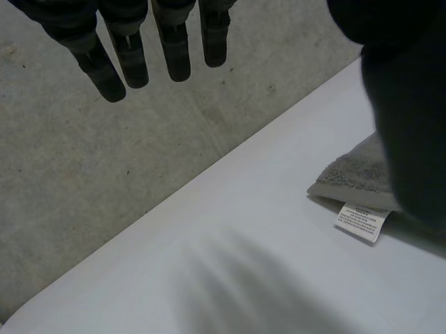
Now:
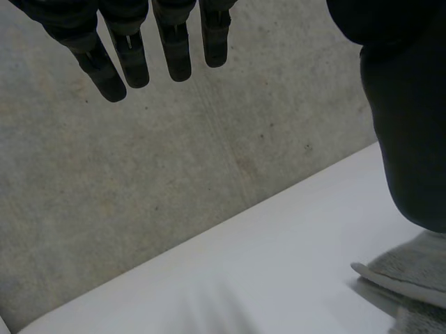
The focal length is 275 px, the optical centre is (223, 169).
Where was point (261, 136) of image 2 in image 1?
[223, 82]
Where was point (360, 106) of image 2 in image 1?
[316, 40]
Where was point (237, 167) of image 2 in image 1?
[204, 118]
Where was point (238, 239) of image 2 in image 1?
[216, 185]
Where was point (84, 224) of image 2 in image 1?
[53, 200]
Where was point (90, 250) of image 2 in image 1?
[67, 226]
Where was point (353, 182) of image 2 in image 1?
[319, 112]
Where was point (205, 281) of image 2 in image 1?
[190, 226]
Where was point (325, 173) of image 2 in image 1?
[291, 111]
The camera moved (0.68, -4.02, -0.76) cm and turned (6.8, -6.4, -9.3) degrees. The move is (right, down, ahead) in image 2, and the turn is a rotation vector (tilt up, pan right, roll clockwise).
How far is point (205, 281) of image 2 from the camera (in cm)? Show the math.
Same point in image 1: (190, 226)
Lens distortion: small
With the camera's turn undone = (190, 226) rotated by (-6.8, 6.4, 9.3) degrees = (209, 256)
Parallax in y = 256 − 281 = -25 px
Pixels from centre = 256 − 169 = 87 px
Depth = (focal length × move down − pixels from centre × move ahead) / parallax = (275 × (-4.02) − 87 × (-0.76)) / (-25) = (-1105.5 − (-66.12)) / (-25) = -1039.38 / (-25) = 41.6 cm
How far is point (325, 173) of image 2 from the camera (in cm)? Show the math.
Same point in image 1: (291, 111)
Lens distortion: small
With the camera's turn undone = (291, 111) rotated by (-6.8, 6.4, 9.3) degrees = (329, 157)
Parallax in y = 157 − 173 = -16 px
Pixels from centre = 157 − 169 = -12 px
Depth = (focal length × move down − pixels from centre × move ahead) / parallax = (275 × (-4.02) − (-12) × (-0.76)) / (-16) = (-1105.5 − 9.12) / (-16) = -1114.62 / (-16) = 69.7 cm
